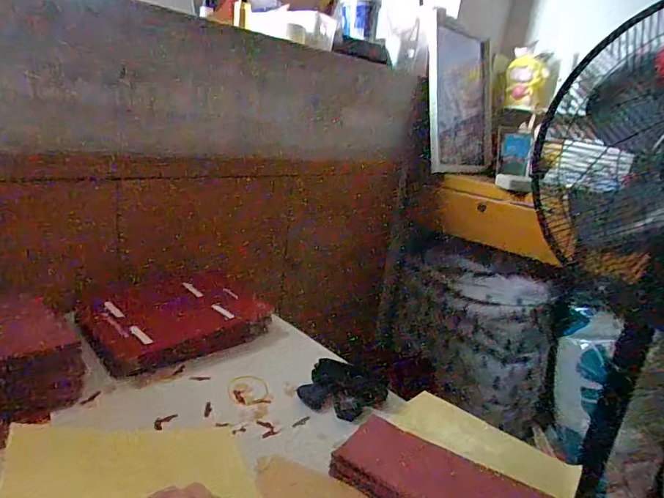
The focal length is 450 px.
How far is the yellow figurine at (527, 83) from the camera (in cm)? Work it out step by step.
Opposite edges: (527, 47), (527, 111)
True span ~ 20.2 cm
Span in pixels = 111 - 47 = 64 px
Depth = focal length * true span / span in pixels = 450 * 20.2 / 64 = 142.0 cm
